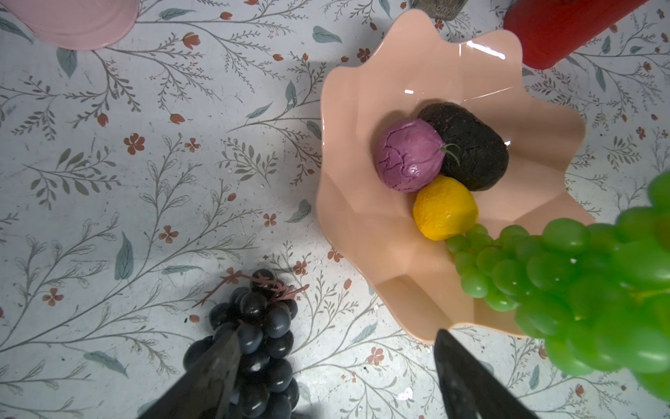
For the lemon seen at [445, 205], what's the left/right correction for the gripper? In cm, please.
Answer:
9.3 cm to the right
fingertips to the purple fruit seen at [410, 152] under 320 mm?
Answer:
yep
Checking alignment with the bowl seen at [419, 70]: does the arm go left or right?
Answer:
right
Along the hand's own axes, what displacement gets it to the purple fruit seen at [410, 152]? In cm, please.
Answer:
6.3 cm to the right, then 4.2 cm up, then 12.5 cm forward
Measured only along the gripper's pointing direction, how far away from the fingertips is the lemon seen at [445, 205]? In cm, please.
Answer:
11.1 cm
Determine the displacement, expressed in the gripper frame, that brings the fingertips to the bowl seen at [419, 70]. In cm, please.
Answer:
8.3 cm to the right, then 9.8 cm up, then 18.9 cm forward
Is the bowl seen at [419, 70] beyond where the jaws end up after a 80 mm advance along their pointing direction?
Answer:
yep
